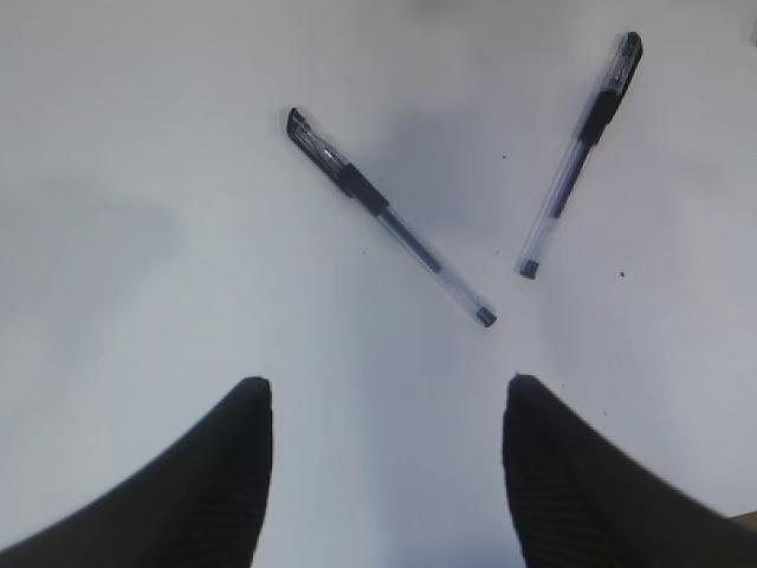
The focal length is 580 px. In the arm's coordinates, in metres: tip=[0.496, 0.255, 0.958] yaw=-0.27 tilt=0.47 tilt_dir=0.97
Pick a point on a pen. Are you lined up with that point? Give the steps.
Pen: pixel (348, 178)
Spot straight below the gripper: (326, 352)
Offset right in the image ≈ 0.008 m
Offset up in the image ≈ 0.089 m
Image right, in the arm's axes = (cos(yaw), sin(yaw)) = (cos(-0.27), sin(-0.27)) = (0.964, -0.267)
Image up, in the arm's axes = (-sin(yaw), cos(yaw)) = (0.267, 0.964)
Move = offset right × image right + offset up × image up = 0.008 × (0.964, -0.267) + 0.089 × (0.267, 0.964) = (0.031, 0.084) m
Target = tip + move = (0.496, 0.255) + (0.031, 0.084) = (0.527, 0.339) m
Distance to move = √(0.031² + 0.084²) = 0.090 m
Lined up (within 0.02 m)? 0.090 ≥ 0.02, so no
